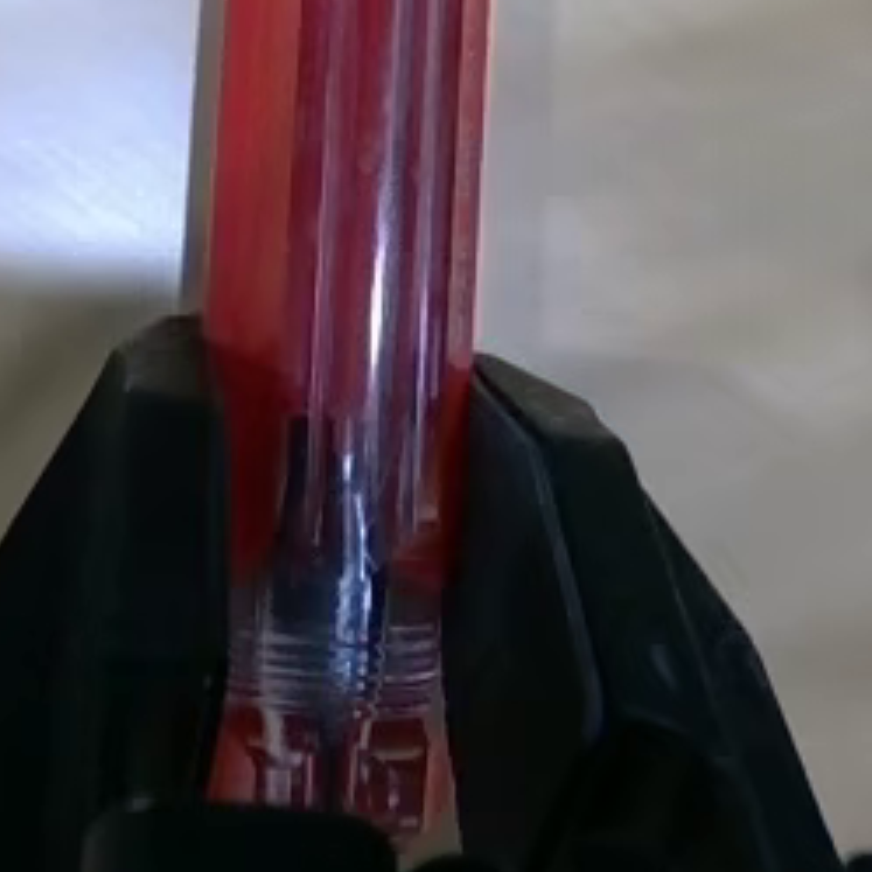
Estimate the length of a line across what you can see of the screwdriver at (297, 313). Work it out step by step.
Real span ≈ 2.3 cm
Opposite edges: (195, 308), (475, 322)
Span in pixels = √((475 − 195)² + (322 − 308)²) = 280 px
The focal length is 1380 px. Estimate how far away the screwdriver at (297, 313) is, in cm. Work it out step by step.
Distance = focal length × real span / span in pixels = 1380 × 2.3 / 280 = 11.3 cm
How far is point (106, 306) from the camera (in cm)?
12.8
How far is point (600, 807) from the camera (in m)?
0.080
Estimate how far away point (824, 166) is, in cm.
13.4
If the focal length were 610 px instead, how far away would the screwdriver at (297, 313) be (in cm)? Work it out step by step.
Distance = focal length × real span / span in pixels = 610 × 2.3 / 280 = 5.0 cm
